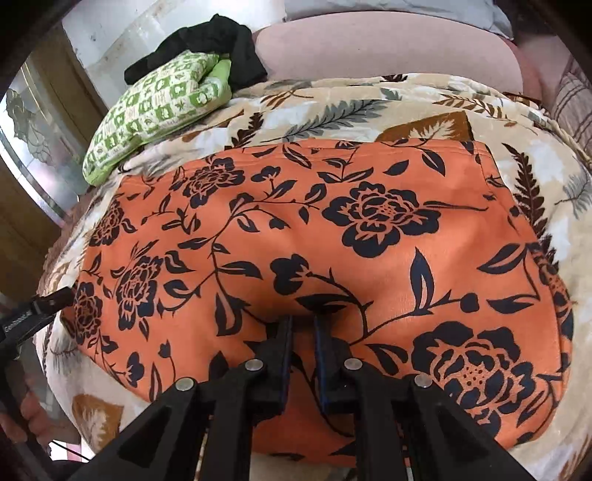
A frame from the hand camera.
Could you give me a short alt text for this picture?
Black gripper jaws reach toward a floral cloth item laid out on a leaf-print cover.

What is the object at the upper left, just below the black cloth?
It looks like a green and white patterned pillow or cushion.

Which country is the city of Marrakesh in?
Marrakesh is in Morocco.

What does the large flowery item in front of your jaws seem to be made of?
It looks like a soft, smooth woven or knitted fabric.

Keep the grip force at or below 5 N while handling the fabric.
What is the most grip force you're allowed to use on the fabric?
I should use no more than 5 N.

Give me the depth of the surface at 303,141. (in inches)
8.4 in.

